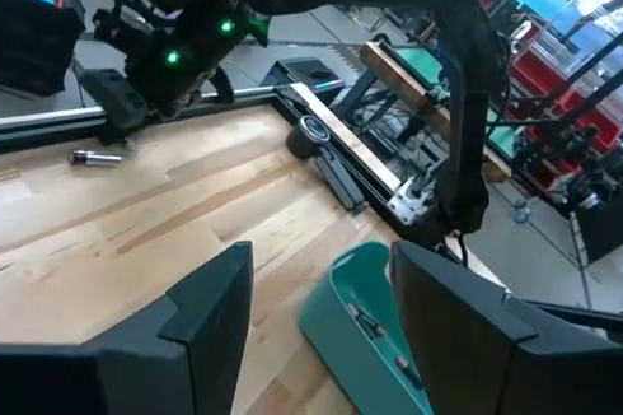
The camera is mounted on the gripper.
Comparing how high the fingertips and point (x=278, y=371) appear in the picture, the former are higher.
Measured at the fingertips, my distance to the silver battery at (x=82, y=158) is 0.387 metres.
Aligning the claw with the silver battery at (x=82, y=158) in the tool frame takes 0.225 metres left and 0.058 metres down.
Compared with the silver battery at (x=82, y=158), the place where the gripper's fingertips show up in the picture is lower.
